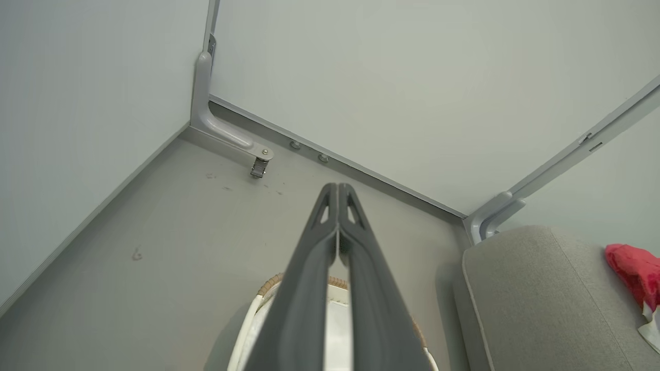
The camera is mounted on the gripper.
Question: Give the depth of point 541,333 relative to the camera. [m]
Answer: It's roughly 0.424 metres from the lens.

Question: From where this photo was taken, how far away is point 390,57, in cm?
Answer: I'd estimate 57.0 centimetres.

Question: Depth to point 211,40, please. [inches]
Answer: 22.8 inches from the camera.

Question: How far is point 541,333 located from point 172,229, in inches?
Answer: Around 28.2 inches.

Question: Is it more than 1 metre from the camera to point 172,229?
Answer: nope

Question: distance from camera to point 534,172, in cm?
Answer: That's 73.7 centimetres.

